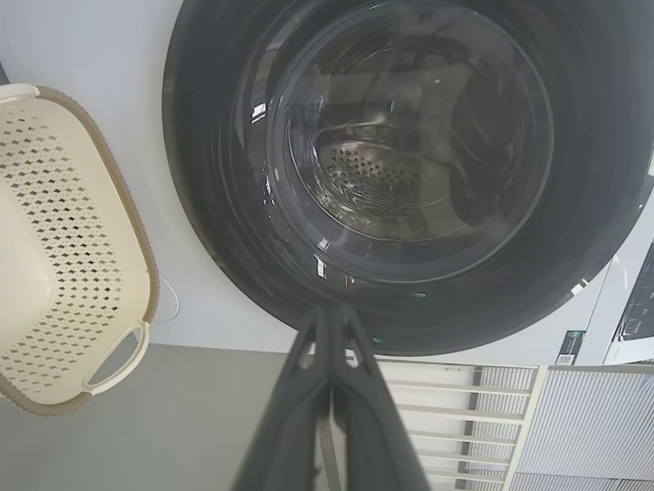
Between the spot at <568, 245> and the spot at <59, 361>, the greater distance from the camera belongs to the spot at <59, 361>.
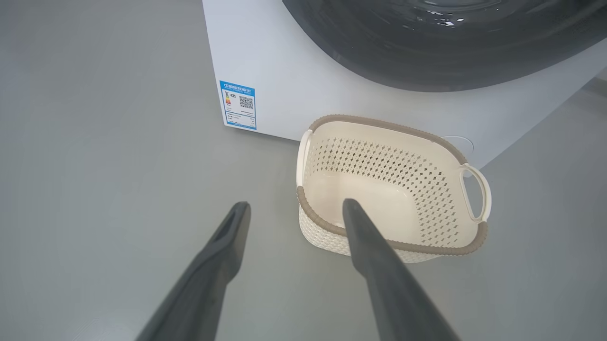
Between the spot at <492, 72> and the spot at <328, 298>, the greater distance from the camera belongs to the spot at <328, 298>.
